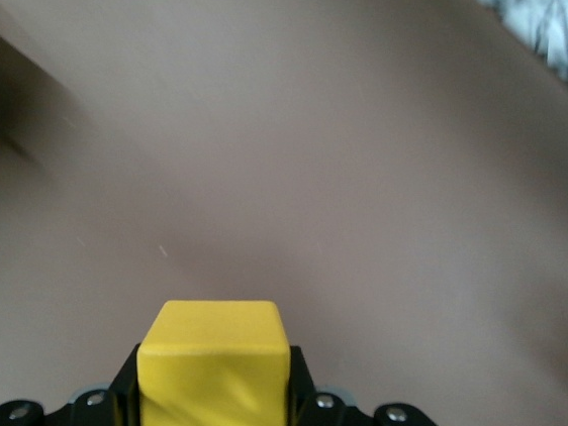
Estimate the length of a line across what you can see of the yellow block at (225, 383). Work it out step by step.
True span ≈ 4.9 cm
Edge pixels: (138, 383), (287, 383)
Span in the image = 287 − 138 = 149 px
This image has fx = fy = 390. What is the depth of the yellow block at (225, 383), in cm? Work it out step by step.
Distance = focal length × true span / span in the image = 390 × 4.9 / 149 = 12.8 cm
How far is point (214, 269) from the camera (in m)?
0.48
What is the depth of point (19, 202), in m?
0.48
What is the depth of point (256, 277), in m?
0.48
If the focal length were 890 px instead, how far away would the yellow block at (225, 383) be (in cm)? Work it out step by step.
Distance = focal length × true span / span in the image = 890 × 4.9 / 149 = 29.3 cm
